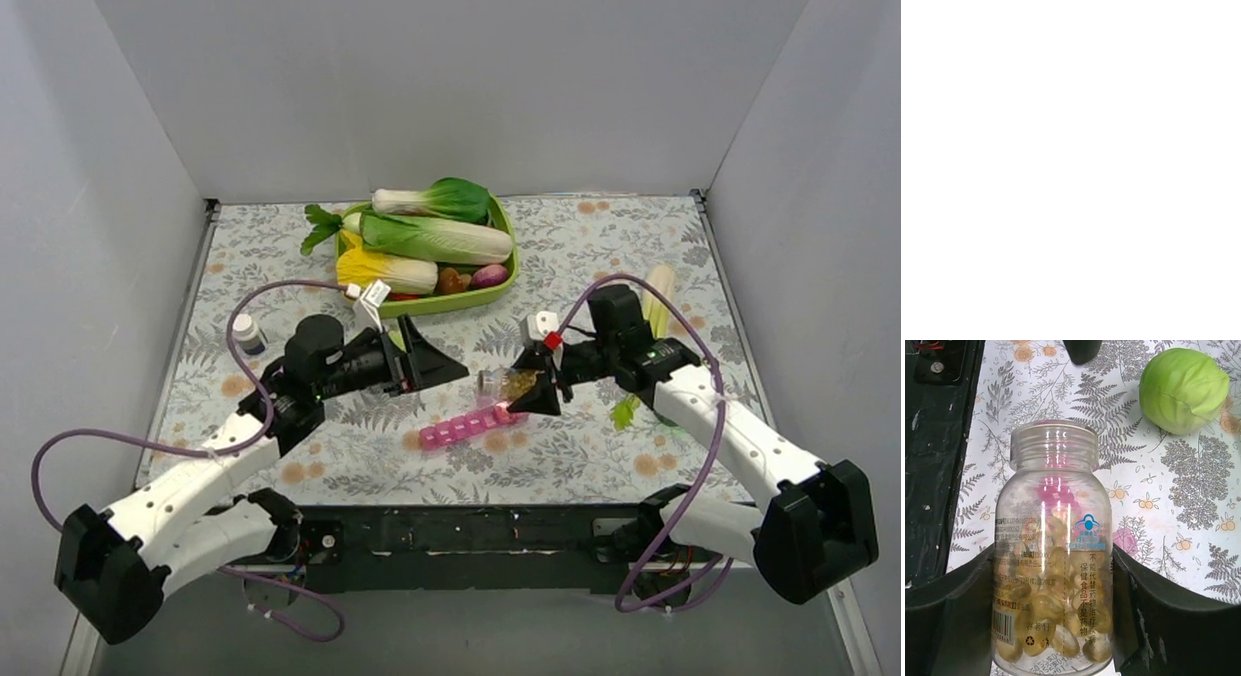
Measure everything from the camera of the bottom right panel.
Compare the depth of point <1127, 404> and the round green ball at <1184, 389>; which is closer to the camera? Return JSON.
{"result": "round green ball at <1184, 389>"}

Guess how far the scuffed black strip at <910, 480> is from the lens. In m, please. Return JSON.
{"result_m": 0.334}

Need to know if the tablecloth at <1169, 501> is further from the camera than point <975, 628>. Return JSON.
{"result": true}

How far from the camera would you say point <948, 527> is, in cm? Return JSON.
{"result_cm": 31.8}

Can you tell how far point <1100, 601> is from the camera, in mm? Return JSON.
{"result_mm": 100}

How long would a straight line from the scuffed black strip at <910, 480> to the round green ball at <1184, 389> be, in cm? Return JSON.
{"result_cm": 33.4}

